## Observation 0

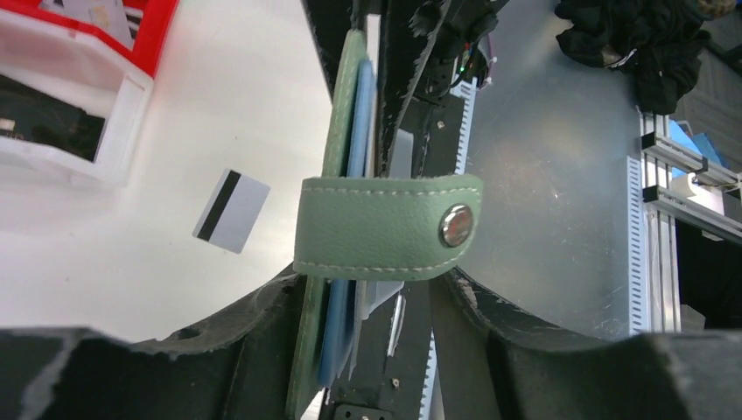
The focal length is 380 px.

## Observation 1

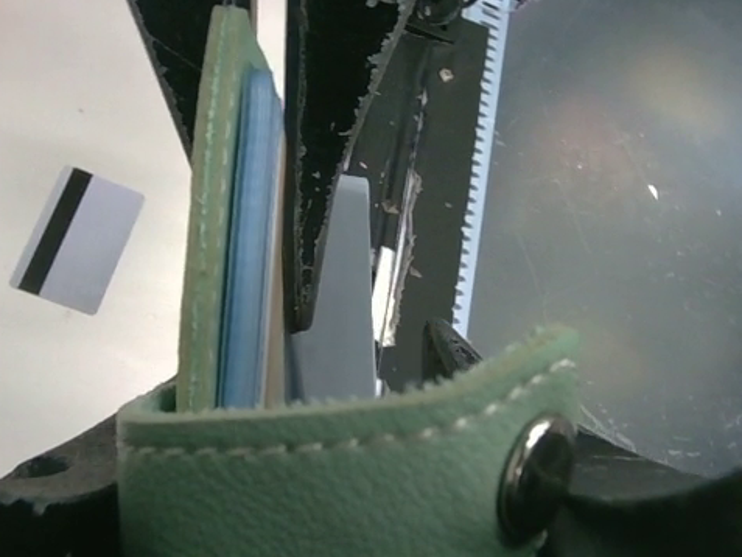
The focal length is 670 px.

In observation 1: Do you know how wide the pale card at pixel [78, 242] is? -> 2.2 inches.
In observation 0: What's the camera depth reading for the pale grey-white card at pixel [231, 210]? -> 16.5 inches.
